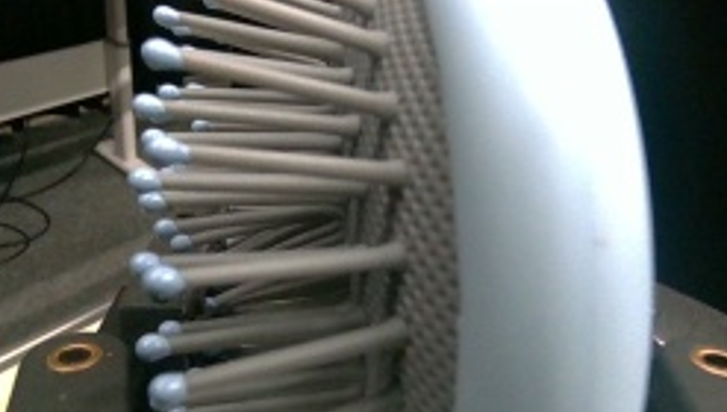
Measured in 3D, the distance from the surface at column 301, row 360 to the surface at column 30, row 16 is 1.82 m.
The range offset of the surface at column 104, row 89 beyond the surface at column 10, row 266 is 0.31 m.
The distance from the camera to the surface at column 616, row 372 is 0.06 m.
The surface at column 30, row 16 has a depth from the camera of 1.59 m.
